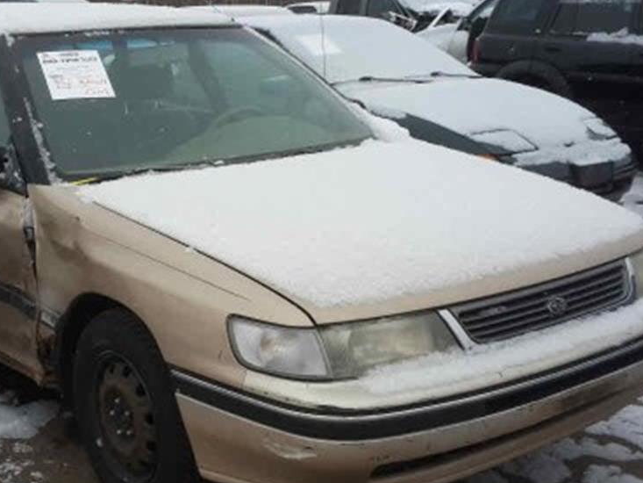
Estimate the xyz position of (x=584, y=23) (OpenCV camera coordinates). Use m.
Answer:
(2.34, -1.94, 9.20)

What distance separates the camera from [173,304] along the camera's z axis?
2852mm

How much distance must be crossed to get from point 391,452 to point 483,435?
297mm

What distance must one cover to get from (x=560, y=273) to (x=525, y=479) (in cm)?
96

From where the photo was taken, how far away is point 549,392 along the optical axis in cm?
290

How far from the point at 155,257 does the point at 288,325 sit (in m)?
0.54

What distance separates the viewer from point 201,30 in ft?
14.3

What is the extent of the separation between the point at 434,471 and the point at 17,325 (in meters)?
1.71

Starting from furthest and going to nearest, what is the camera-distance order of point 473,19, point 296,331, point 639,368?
point 473,19
point 639,368
point 296,331

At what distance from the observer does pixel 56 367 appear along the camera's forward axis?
3.47m

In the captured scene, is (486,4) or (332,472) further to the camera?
(486,4)

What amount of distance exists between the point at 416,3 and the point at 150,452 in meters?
17.9

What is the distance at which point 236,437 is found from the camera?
2.74 metres

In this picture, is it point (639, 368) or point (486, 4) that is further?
point (486, 4)

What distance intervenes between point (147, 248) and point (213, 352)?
446 mm

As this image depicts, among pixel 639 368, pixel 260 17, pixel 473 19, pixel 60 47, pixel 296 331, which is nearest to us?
pixel 296 331

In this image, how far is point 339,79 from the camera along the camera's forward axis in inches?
297

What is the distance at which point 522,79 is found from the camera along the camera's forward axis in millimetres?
9535

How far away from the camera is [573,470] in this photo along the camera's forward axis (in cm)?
373

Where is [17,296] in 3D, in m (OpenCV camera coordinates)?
(-1.13, 0.20, 3.59)

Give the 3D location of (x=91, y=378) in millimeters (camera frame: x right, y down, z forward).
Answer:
(-774, 459, 3262)

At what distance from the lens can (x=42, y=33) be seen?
3864mm

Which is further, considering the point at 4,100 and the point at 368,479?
the point at 4,100
